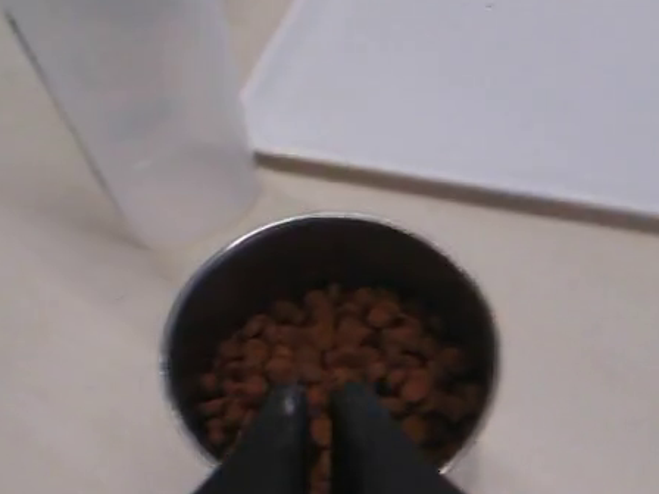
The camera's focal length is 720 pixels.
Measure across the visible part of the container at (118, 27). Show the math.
Physical size ≈ 6.6 cm
Edge pixels: (58, 108), (222, 18)
Size in the image = √((222 - 58)² + (108 - 18)²) = 187 px
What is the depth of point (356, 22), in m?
0.397
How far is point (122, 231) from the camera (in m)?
0.317
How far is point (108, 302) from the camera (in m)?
0.293
